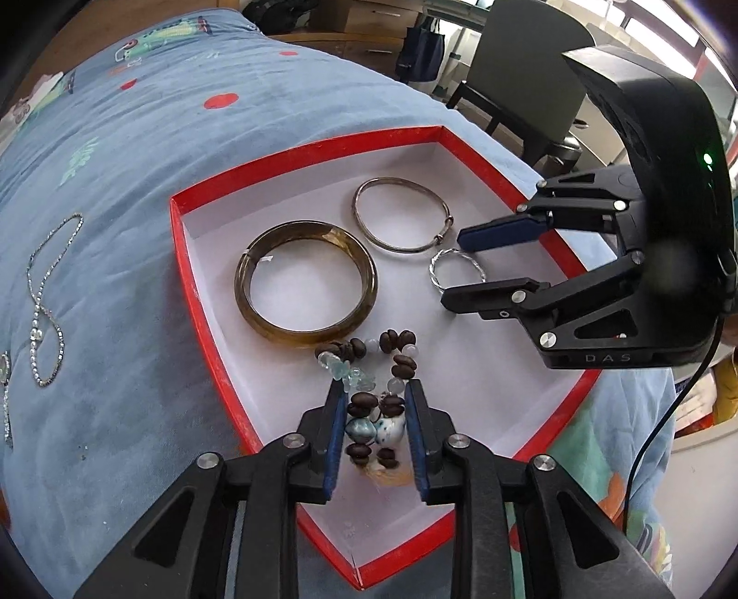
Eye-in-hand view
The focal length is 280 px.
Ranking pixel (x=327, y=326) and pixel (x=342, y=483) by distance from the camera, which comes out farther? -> pixel (x=327, y=326)
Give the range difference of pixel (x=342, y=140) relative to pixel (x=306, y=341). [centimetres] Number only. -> 3
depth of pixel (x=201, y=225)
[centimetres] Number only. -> 14
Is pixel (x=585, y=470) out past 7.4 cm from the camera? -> Yes
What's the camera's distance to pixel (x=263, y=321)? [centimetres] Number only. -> 13
